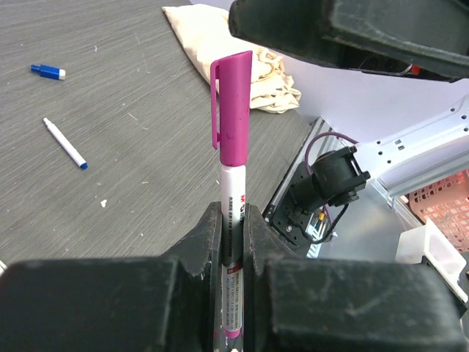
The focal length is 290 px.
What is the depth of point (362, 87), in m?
0.694
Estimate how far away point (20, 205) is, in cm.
31.3
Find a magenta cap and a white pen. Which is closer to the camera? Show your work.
Magenta cap: at (231, 70), depth ≈ 9.8 cm
White pen: at (53, 128), depth ≈ 36.6 cm
Depths: 9.8 < 36.6
Closer to the camera: magenta cap
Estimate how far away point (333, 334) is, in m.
0.030
